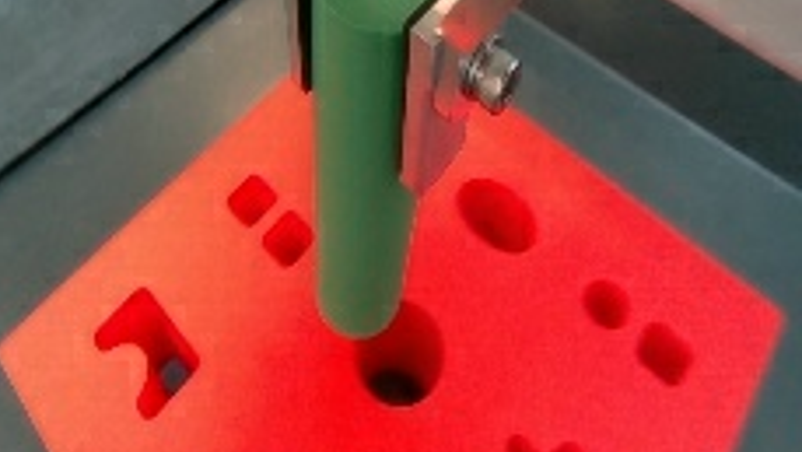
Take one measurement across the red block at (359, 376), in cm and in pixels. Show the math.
Actual size ≈ 28.9 cm
Edge pixels: (8, 376), (761, 376)
Size in pixels = 761 - 8 = 753 px
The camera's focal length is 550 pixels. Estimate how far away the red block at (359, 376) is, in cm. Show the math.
Distance from the camera = focal length * actual size / size in pixels = 550 * 28.9 / 753 = 21.1 cm
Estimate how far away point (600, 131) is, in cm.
33.1
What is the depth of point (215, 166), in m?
0.259
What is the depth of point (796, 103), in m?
0.293
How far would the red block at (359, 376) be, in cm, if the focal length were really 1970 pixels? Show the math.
Distance from the camera = focal length * actual size / size in pixels = 1970 * 28.9 / 753 = 75.6 cm
